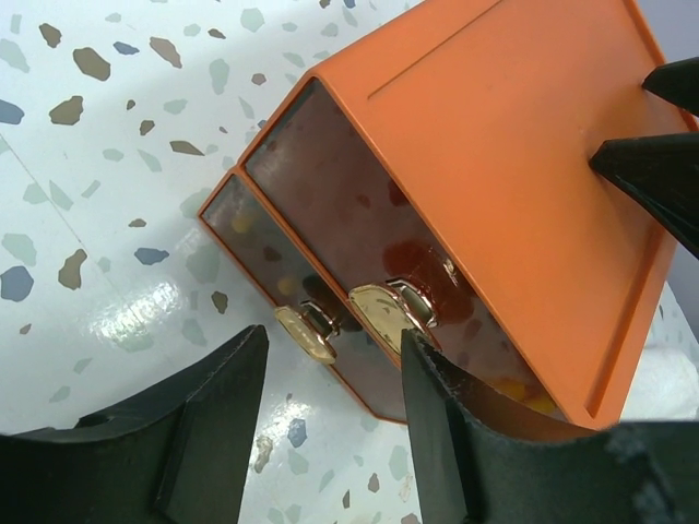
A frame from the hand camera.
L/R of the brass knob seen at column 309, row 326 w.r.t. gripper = Left
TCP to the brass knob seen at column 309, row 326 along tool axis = 38 mm
